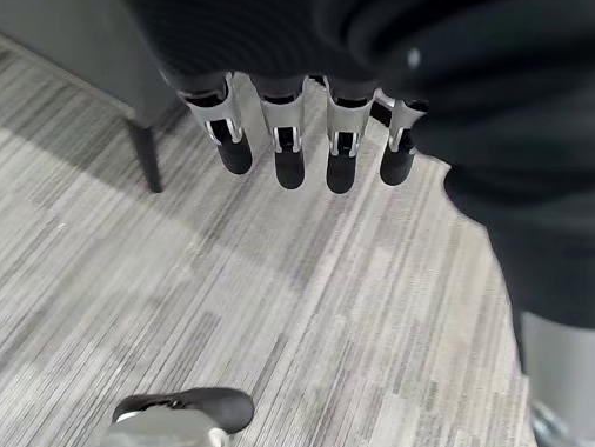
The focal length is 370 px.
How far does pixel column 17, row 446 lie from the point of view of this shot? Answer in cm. Somewhere near 48.5cm.
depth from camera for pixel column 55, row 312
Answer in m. The camera is 0.548m from pixel column 55, row 312.
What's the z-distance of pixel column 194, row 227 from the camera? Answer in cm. Roughly 62.8cm.
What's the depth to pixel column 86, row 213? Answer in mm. 602mm or so.
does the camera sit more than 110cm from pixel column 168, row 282 No.
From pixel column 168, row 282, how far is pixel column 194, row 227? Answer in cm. Close to 9.9cm.
